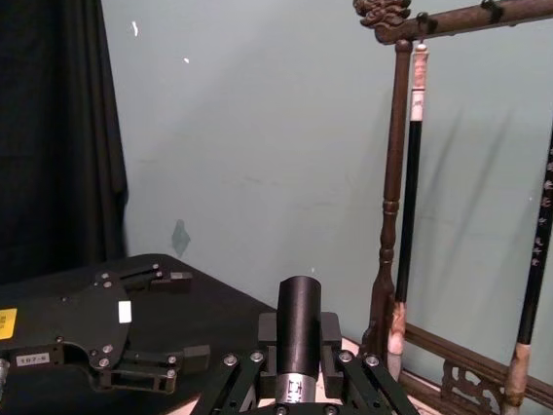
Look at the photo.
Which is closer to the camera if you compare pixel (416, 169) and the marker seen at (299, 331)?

the marker seen at (299, 331)

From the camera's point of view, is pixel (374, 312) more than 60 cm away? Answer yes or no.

no

